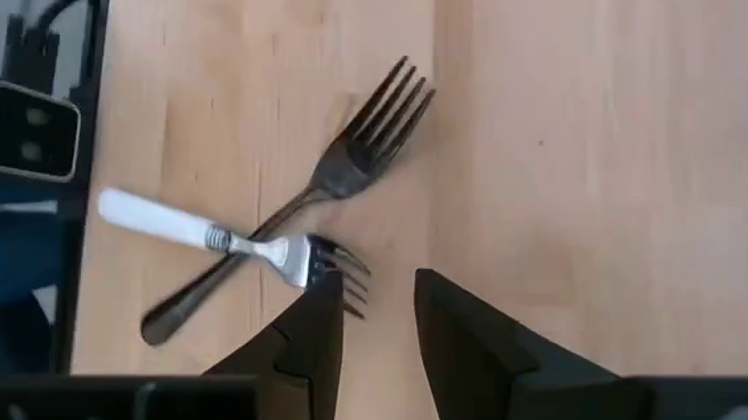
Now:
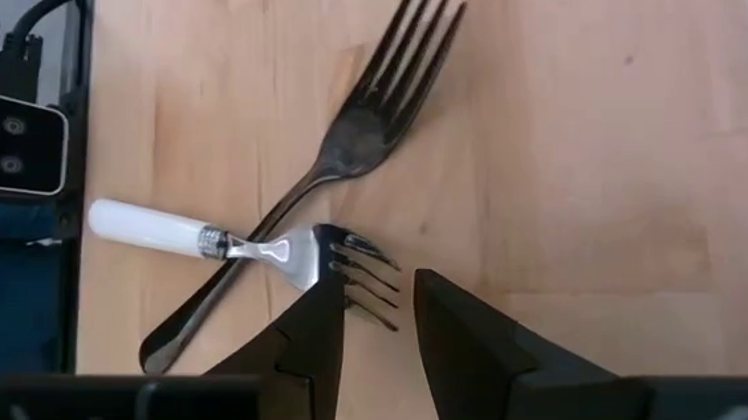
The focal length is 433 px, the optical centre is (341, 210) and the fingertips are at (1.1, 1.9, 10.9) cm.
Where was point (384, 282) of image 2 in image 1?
[357, 282]
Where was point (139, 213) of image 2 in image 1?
[149, 206]
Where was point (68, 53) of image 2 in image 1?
[78, 47]
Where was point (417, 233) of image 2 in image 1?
[385, 248]
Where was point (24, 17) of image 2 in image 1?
[44, 15]
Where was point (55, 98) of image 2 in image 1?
[66, 89]
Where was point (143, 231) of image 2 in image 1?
[151, 221]
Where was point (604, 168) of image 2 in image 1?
[518, 214]
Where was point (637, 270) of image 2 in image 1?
[534, 288]
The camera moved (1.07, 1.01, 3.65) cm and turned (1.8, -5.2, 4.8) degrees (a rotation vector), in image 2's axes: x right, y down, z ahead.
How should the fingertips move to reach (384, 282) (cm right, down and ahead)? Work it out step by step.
Same point in image 1: (357, 282)
Lens distortion: small
With the camera's turn undone = (357, 282) rotated by (-1.8, 5.2, -4.8) degrees = (403, 293)
Parallax in x = 403 - 384 = 19 px
Pixels from centre = 403 - 341 = 62 px
Depth = (focal length * move right - pixels from centre * move ahead) / parallax = (433 * 1.07 - 62 * 3.65) / 19 = (463.31 - 226.3) / 19 = 237.01 / 19 = 12.5 cm
Right of the camera = (x - centre x) * depth / focal length = (384 - 341) * 12.5 / 433 = 1.2 cm
Down from the camera = (y - centre y) * depth / focal length = (282 - 210) * 12.5 / 433 = 2.1 cm
From the fingertips = (right, down, depth) - fingertips = (1.2, 2.1, 12.5) - (1.1, 1.9, 10.9) = (0.1, 0.2, 1.6) cm
Between the fingers? maybe
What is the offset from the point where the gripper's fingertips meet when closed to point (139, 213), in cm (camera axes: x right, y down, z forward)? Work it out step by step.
Same point in image 1: (149, 206)
Lens distortion: small
With the camera's turn undone = (149, 206) rotated by (-1.8, 5.2, -4.8) degrees = (195, 233)
Parallax in x = 195 - 139 = 56 px
Pixels from centre = 195 - 341 = -146 px
Depth = (focal length * move right - pixels from centre * move ahead) / parallax = (433 * 1.07 - (-146) * 3.65) / 56 = (463.31 - (-532.9)) / 56 = 996.21 / 56 = 17.8 cm
Right of the camera = (x - centre x) * depth / focal length = (139 - 341) * 17.8 / 433 = -8.3 cm
Down from the camera = (y - centre y) * depth / focal length = (213 - 210) * 17.8 / 433 = 0.1 cm
From the fingertips = (right, down, depth) - fingertips = (-8.3, 0.1, 17.8) - (1.1, 1.9, 10.9) = (-9.4, -1.8, 6.9) cm
Between the fingers? no
